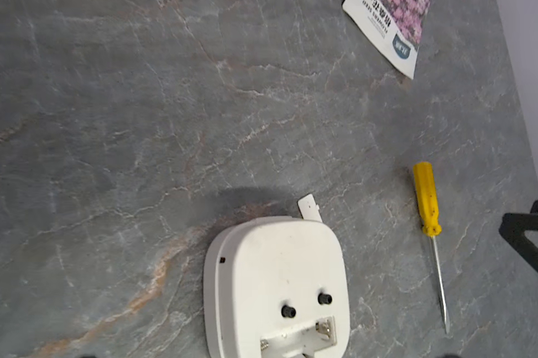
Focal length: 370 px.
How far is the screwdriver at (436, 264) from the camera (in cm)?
34.3
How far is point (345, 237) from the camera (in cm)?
31.3
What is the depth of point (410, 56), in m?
0.413
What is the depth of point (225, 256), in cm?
21.5
